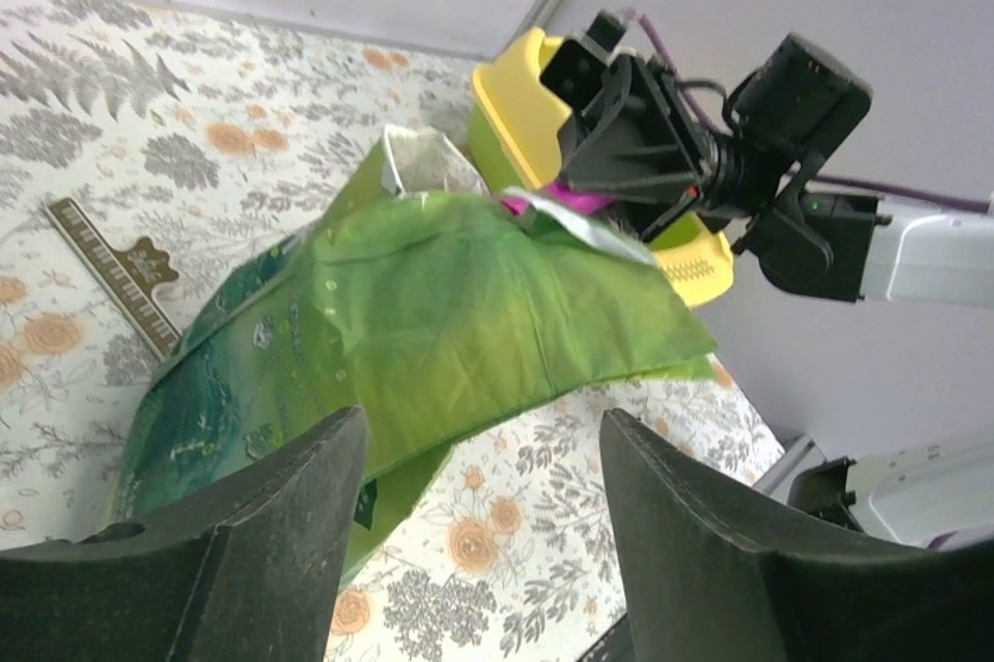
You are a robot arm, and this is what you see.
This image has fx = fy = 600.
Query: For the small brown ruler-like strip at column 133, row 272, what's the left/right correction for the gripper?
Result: The side-to-side move that centers the gripper on the small brown ruler-like strip at column 133, row 272 is 0.241 m to the left.
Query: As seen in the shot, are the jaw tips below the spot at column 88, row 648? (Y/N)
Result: N.
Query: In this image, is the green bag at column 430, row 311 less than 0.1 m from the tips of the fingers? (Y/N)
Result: Y.
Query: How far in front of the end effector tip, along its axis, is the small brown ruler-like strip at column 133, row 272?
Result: The small brown ruler-like strip at column 133, row 272 lies ahead of the gripper tips, along the gripper axis, by 0.214 m.
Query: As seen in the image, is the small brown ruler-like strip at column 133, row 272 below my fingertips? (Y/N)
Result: N.
